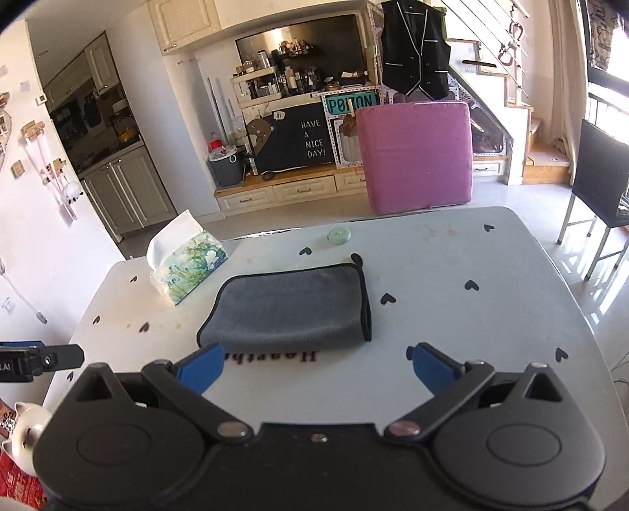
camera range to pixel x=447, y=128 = 1.57 metres
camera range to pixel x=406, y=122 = 1.56 metres
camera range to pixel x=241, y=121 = 2.21 metres
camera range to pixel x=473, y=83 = 1.49 metres
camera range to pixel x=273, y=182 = 2.14 metres
